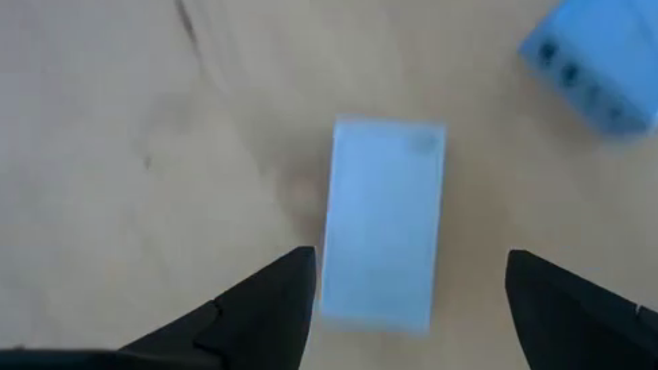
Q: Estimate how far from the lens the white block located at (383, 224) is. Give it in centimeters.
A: 13.2
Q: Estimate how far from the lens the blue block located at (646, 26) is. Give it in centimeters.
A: 11.1
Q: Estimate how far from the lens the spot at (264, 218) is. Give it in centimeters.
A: 15.4
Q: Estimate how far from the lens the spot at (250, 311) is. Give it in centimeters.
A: 7.2
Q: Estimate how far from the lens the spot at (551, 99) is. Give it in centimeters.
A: 14.0
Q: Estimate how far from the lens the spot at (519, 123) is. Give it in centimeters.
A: 14.2
